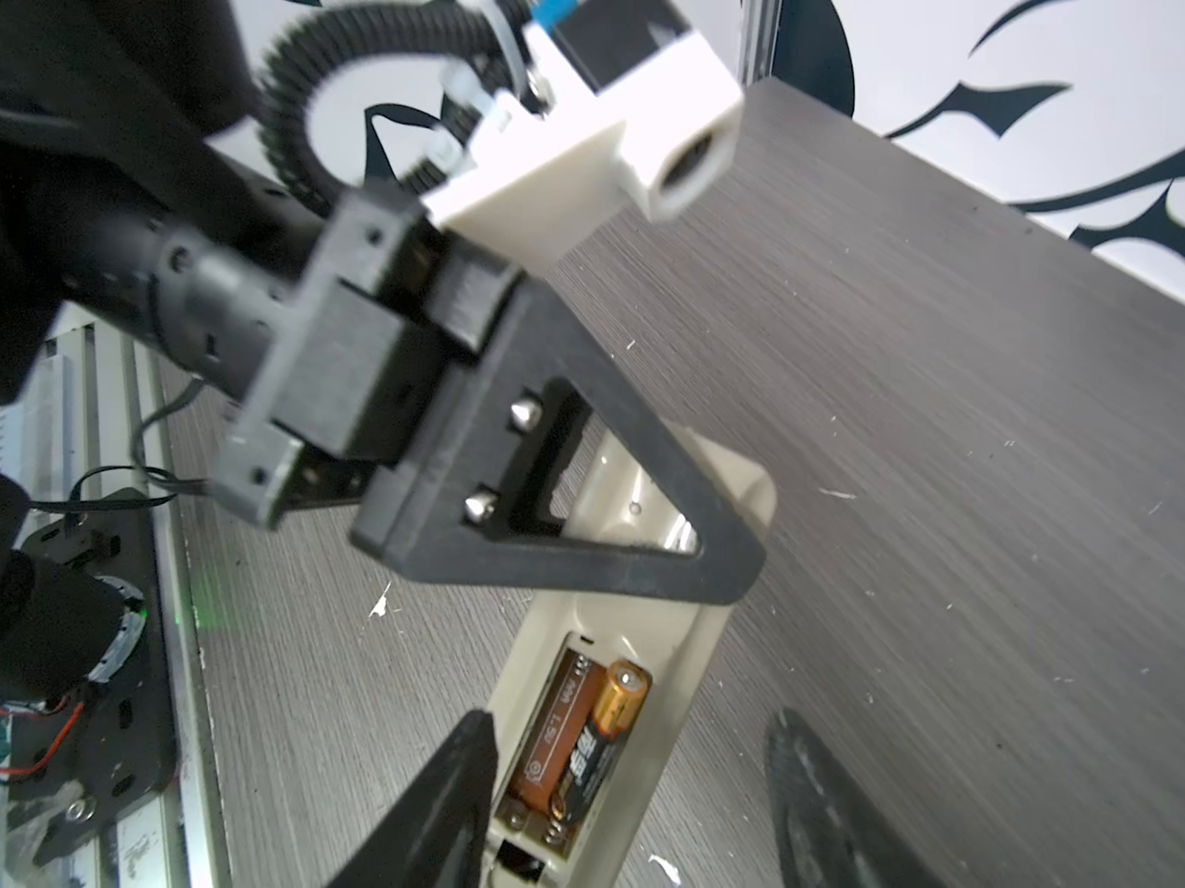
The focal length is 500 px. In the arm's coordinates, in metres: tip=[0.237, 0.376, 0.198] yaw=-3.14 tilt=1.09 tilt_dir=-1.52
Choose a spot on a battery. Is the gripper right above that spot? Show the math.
Battery: at (628, 682)
Spot straight below the gripper: (638, 754)
Gap right in the picture: about -0.001 m
Gap up in the picture: about 0.014 m
Picture right, in the arm's axes = (cos(yaw), sin(yaw)) = (cos(-3.14), sin(-3.14)) = (-1.000, -0.002)
Picture up, in the arm's axes = (-sin(yaw), cos(yaw)) = (0.002, -1.000)
Move = gap right * picture right + gap up * picture up = -0.001 * (-1.000, -0.002) + 0.014 * (0.002, -1.000) = (0.001, -0.014) m
New position = tip + move = (0.237, 0.376) + (0.001, -0.014) = (0.238, 0.362) m
Distance to move = sqrt(0.001^2 + (-0.014)^2) = 0.014 m
Lined up (within 0.02 m)? 0.014 < 0.02, so yes
